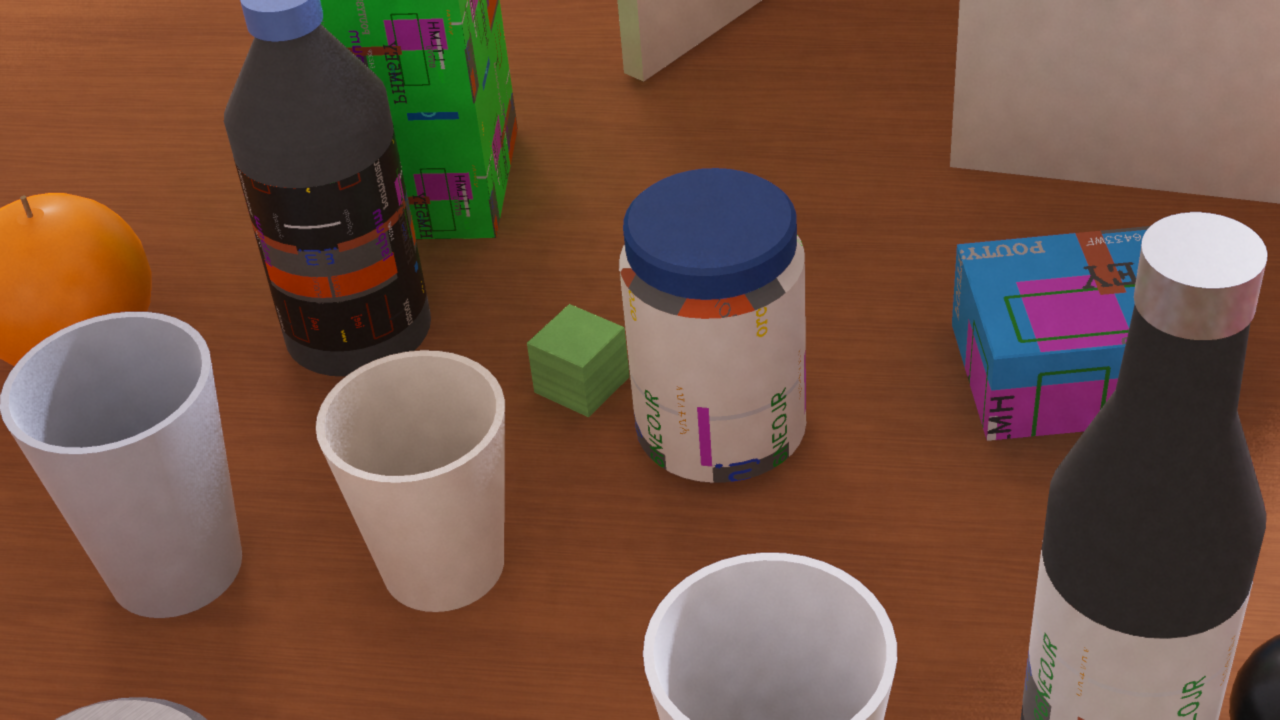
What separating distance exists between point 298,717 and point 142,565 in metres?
0.08

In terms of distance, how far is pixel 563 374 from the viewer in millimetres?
731

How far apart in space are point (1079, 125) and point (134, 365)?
17.34 inches

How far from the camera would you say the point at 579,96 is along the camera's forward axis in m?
0.92

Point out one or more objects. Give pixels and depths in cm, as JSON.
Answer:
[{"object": "bottle", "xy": [325, 193], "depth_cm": 70.4}]

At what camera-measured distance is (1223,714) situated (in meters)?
0.61

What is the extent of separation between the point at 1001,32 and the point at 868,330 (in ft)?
0.50

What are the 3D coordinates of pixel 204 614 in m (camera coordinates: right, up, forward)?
(-0.168, -0.098, 0.674)

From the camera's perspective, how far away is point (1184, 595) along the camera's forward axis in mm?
478

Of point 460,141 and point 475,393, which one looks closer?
point 475,393

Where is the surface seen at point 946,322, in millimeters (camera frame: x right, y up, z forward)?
(135, 17, 768)

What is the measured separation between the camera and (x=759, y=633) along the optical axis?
22.15 inches

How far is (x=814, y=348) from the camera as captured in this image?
0.76 meters

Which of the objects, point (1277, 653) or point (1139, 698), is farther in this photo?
point (1277, 653)

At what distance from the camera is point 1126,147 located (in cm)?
81.7

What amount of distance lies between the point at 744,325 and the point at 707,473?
0.08m

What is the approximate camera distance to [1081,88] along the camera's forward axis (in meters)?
0.80

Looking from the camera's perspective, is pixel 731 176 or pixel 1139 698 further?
pixel 731 176
